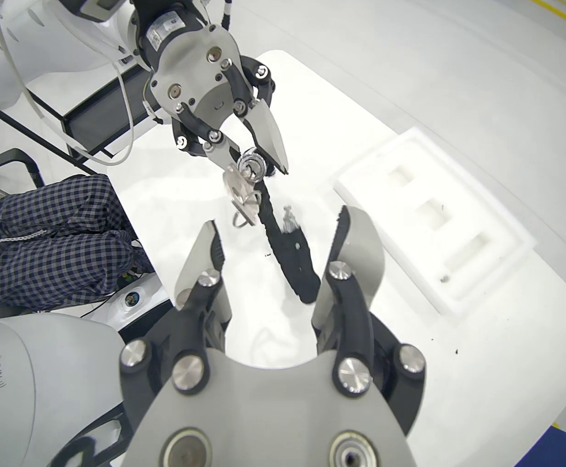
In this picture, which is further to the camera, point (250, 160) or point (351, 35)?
point (351, 35)

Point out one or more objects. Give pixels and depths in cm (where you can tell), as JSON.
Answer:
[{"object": "foam tray", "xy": [497, 233], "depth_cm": 36.6}, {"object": "black cable", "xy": [290, 259]}]

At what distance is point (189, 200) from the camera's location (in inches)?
19.30

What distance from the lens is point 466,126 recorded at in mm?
1124

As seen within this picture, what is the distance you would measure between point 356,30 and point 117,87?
1.594 m

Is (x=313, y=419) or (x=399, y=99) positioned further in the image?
(x=399, y=99)

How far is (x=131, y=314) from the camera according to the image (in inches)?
26.77

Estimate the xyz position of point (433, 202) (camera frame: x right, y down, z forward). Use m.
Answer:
(0.275, -0.057, 0.399)

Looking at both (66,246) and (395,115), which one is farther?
(395,115)

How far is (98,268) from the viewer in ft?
1.891

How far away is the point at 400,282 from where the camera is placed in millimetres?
398

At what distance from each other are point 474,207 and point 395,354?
0.449 metres

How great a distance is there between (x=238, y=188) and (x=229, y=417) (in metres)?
0.138

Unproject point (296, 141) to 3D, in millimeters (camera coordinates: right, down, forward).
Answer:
(26, -216, 504)

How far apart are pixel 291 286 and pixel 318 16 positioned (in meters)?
2.101

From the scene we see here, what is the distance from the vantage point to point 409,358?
68 millimetres

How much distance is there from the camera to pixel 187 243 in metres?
0.463

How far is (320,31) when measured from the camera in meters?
1.466
